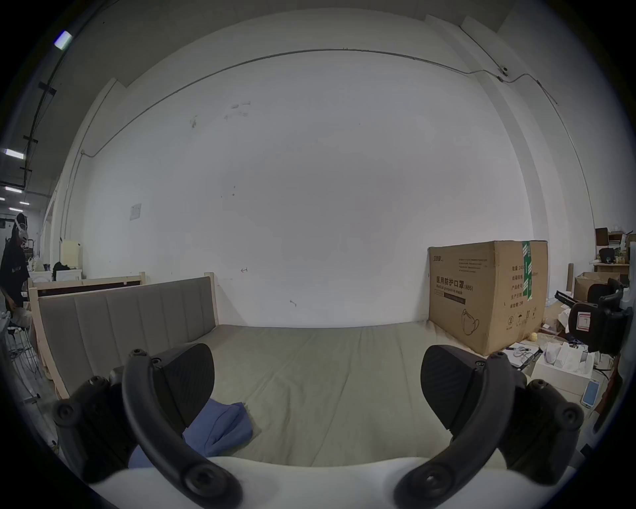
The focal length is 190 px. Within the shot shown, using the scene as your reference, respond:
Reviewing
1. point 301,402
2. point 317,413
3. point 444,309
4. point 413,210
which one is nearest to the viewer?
point 317,413

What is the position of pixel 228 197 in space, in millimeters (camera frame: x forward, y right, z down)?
(1225, -656, -423)

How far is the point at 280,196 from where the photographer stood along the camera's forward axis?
1.203m

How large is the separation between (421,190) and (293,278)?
1.069 m

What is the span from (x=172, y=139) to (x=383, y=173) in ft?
6.650

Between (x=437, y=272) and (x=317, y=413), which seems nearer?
(x=317, y=413)

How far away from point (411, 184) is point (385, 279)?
0.680m

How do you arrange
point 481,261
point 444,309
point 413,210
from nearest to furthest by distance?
1. point 481,261
2. point 444,309
3. point 413,210

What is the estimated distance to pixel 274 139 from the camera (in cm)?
121.5

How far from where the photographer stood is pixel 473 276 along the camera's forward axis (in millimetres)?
667

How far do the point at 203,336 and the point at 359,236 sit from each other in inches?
45.84

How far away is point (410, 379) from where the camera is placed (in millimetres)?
517

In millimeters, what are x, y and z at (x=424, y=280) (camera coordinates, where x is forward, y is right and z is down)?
(1135, 714, 170)

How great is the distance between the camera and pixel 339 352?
0.798 meters

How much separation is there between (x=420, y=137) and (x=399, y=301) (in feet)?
4.104

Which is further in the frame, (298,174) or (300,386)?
(298,174)

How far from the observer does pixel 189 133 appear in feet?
4.158

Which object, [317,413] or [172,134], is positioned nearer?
[317,413]

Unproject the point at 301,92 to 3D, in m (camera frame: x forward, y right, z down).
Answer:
(1.214, -0.142, -1.388)

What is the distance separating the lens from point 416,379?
51.1 cm

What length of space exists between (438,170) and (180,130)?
237.7 centimetres

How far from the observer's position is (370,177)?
1.170 metres

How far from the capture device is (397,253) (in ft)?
3.779
